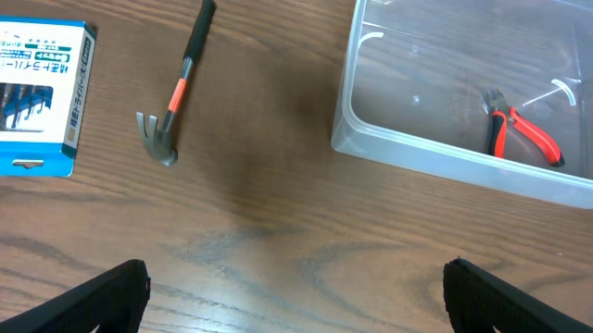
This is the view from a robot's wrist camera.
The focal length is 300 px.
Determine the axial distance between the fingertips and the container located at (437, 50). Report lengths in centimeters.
around 30.7 cm
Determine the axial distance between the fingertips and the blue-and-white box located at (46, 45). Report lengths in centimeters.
around 22.7 cm
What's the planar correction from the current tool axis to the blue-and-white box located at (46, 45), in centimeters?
left: 23.4 cm and up: 5.1 cm
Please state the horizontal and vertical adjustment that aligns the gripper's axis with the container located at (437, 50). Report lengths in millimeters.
right: 165 mm and up: 40 mm
